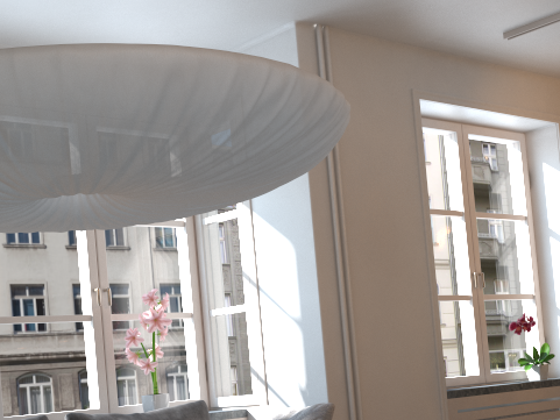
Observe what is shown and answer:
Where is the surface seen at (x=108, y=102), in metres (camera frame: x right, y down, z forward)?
(-0.35, -0.21, 2.11)

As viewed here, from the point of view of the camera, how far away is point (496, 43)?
245 inches

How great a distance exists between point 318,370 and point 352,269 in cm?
58

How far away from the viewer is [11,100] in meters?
2.06

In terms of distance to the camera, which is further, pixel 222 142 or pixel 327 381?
pixel 327 381

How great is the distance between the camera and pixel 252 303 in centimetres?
562

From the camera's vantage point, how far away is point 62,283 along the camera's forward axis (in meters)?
53.5

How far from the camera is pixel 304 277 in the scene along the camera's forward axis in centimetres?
535

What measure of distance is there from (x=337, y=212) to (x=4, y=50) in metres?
3.49

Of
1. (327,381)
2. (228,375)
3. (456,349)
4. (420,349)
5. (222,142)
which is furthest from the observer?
(456,349)

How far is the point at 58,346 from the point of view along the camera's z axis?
5267 cm

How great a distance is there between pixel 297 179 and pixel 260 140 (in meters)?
3.02

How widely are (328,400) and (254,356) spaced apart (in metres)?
0.59

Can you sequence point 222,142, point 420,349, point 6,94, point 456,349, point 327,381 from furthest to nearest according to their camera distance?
1. point 456,349
2. point 420,349
3. point 327,381
4. point 222,142
5. point 6,94

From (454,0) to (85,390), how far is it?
162 feet

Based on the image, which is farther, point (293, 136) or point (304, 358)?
point (304, 358)

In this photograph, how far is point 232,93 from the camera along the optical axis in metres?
2.22

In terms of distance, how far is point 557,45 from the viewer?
21.0 feet

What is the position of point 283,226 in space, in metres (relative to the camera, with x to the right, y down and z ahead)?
(0.02, 0.09, 5.48)

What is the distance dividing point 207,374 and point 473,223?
200cm

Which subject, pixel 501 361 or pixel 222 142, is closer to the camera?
pixel 222 142

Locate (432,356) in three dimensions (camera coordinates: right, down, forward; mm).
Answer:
(856, 825, 5797)

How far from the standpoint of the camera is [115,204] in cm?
281
